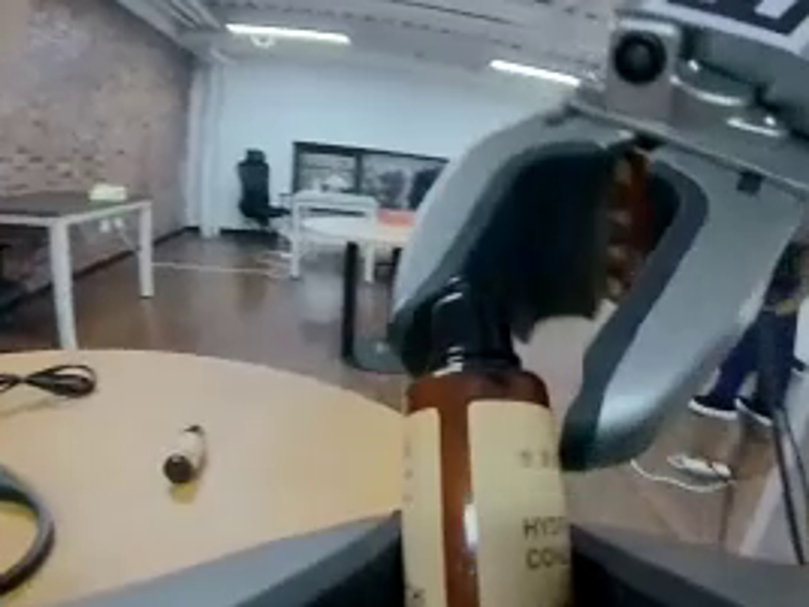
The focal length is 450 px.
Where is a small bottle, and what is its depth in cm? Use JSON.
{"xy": [484, 511], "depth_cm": 7.5}
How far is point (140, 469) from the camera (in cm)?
38.1
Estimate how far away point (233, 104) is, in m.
5.10
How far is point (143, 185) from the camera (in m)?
4.13
